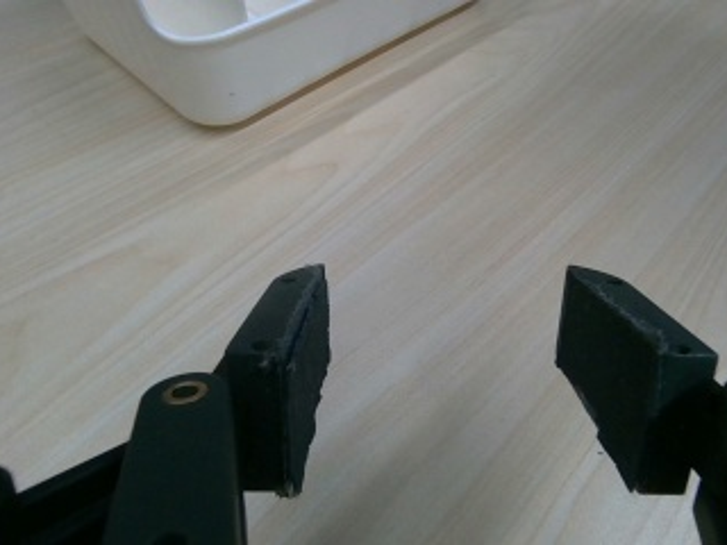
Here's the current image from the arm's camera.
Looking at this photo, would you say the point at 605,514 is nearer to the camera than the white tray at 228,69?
yes
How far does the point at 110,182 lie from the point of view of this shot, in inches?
approx. 8.7 in
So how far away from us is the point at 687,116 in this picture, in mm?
approx. 249 mm
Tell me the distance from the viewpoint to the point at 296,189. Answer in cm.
approx. 21.9 cm
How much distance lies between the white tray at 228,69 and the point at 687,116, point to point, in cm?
approx. 23.2 cm
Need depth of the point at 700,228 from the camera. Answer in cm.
approx. 20.6 cm
